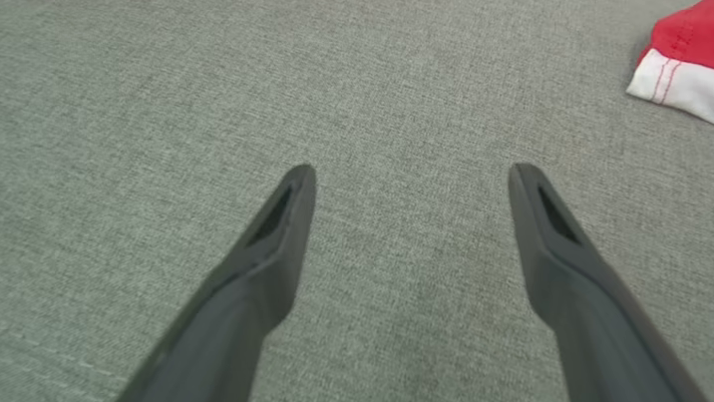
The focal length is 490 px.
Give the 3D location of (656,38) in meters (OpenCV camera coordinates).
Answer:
(0.143, -0.078, 0.213)

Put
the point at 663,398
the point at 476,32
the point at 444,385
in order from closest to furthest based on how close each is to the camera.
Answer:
1. the point at 663,398
2. the point at 444,385
3. the point at 476,32

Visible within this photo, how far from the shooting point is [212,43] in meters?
0.211

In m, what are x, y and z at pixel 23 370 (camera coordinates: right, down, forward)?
(-0.097, 0.049, 0.150)

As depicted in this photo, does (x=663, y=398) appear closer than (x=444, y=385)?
Yes

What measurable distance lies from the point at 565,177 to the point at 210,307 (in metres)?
0.149

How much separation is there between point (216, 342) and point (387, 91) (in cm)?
14.7

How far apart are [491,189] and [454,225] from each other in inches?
0.87

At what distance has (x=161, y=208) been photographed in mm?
169

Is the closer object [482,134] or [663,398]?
[663,398]

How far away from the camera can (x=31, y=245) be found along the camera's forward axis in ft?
0.535

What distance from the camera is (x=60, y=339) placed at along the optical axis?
15.2 centimetres

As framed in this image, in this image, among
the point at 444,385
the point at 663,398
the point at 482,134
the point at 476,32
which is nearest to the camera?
the point at 663,398

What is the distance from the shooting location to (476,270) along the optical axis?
0.161 m

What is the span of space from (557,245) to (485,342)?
3.12 inches

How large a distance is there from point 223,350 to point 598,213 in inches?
5.86

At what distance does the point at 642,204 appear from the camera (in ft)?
0.578

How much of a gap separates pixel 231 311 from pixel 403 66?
15.8cm

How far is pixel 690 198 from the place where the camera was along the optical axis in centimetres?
17.9

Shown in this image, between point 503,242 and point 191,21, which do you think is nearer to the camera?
point 503,242

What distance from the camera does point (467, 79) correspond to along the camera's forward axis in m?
0.208

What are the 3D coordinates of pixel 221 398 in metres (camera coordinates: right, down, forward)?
(-0.019, 0.027, 0.070)

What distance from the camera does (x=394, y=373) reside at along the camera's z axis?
0.484 ft
